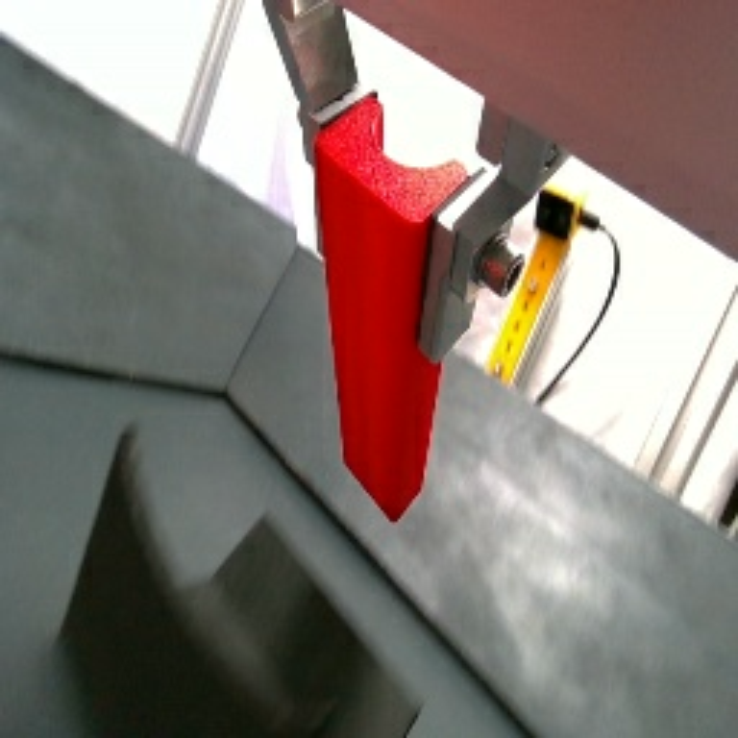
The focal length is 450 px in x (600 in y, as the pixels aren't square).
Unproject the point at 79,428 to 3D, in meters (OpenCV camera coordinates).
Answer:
(-0.197, 0.029, 0.313)

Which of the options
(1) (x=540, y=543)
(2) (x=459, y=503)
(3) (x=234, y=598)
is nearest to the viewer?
(3) (x=234, y=598)

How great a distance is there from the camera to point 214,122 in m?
0.937

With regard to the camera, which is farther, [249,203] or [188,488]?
[249,203]

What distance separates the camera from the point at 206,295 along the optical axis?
1.599 ft

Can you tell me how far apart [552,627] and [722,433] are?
9.03 inches

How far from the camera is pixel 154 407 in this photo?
396 mm

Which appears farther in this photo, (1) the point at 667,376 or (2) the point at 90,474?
(1) the point at 667,376

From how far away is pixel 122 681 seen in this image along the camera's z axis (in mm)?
164

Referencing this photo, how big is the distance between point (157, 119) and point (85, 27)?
0.173m

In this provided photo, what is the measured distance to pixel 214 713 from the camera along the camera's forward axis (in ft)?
0.449

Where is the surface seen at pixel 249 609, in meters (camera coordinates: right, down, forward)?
(-0.059, 0.095, 0.240)

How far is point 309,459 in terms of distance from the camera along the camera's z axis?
0.425 meters

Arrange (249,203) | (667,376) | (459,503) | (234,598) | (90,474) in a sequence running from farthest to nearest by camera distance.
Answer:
(249,203), (667,376), (459,503), (90,474), (234,598)

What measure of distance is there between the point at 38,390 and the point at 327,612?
247mm

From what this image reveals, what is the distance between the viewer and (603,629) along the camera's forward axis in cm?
32.2

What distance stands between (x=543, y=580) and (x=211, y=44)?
96.9 centimetres

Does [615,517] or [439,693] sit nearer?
[439,693]

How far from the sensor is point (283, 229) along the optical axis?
2.042ft

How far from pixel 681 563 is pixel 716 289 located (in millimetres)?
206

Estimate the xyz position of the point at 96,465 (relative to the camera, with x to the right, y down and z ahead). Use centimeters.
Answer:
(-17.2, 4.6, 29.2)

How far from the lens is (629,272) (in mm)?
501

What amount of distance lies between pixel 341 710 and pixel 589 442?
307 millimetres
